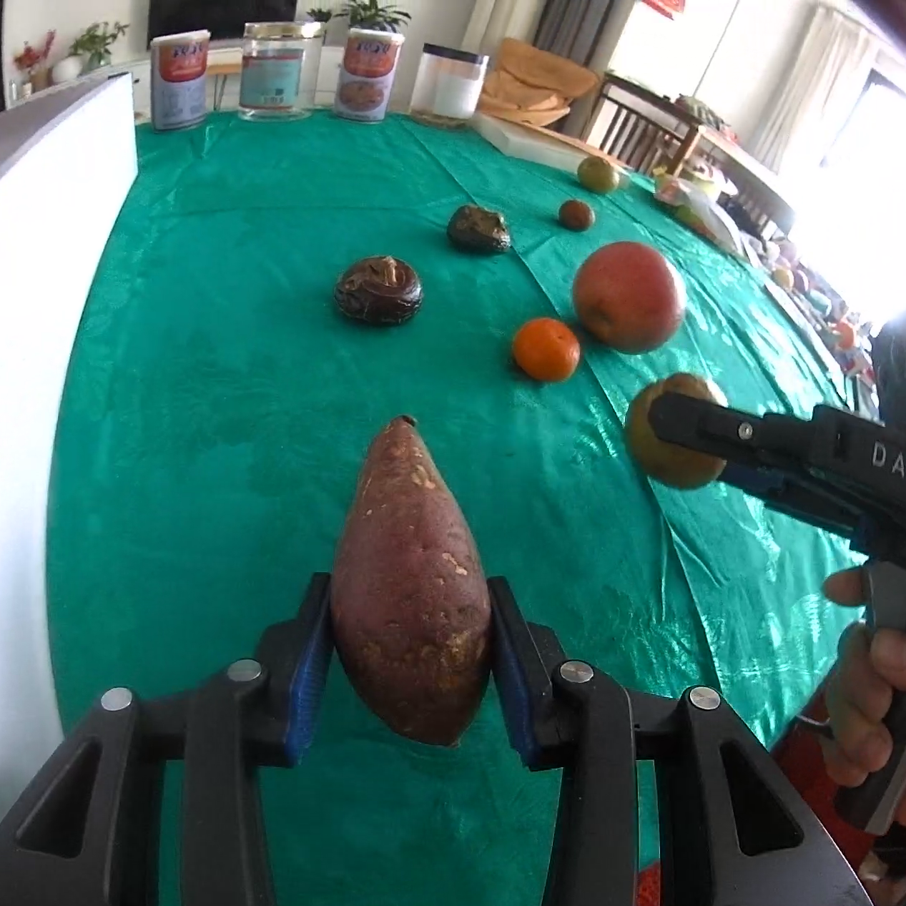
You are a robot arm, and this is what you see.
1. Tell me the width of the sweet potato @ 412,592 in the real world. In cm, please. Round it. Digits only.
4
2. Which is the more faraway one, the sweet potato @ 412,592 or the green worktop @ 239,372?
green worktop
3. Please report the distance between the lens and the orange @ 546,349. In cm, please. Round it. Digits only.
19
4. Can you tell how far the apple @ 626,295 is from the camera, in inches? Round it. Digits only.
8
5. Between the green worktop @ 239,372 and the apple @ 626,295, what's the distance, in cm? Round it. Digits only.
19
